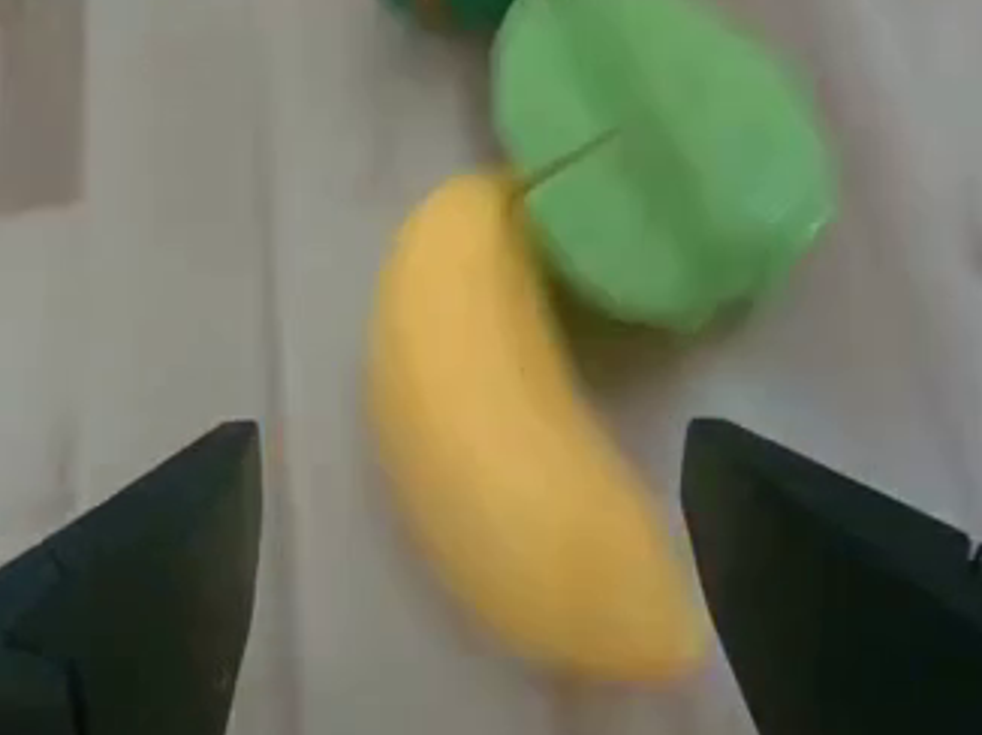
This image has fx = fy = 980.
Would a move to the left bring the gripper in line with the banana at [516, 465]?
No.

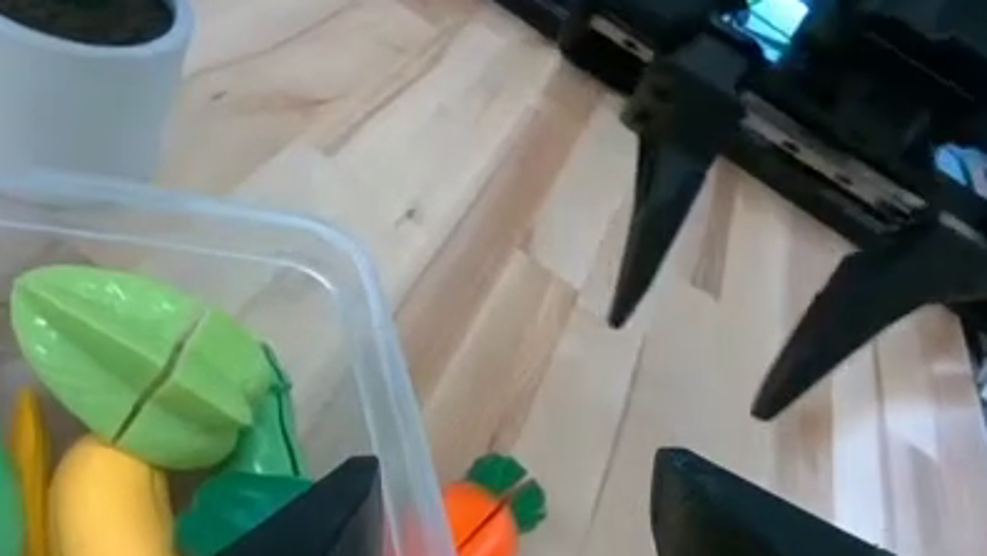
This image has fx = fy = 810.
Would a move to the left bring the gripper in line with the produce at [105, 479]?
Yes.

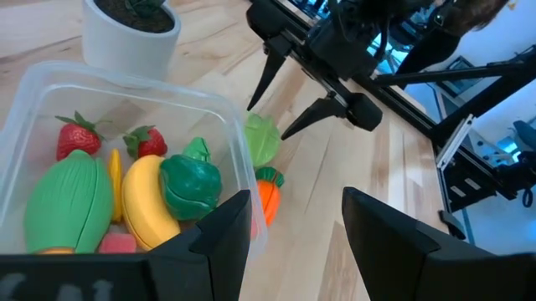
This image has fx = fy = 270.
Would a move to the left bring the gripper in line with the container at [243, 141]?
Yes.

